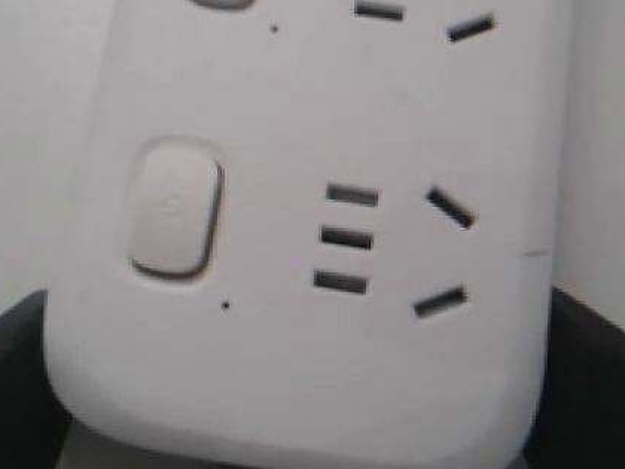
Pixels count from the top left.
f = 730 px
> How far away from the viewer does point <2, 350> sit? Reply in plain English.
Point <2, 350> appears at a camera distance of 0.095 m.
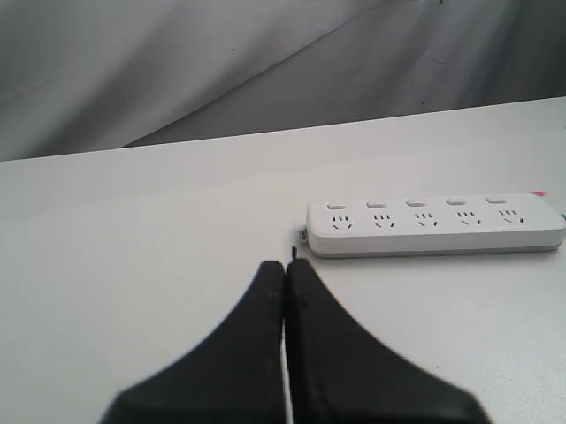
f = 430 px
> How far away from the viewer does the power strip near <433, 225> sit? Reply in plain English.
The power strip near <433, 225> appears at a camera distance of 0.416 m.
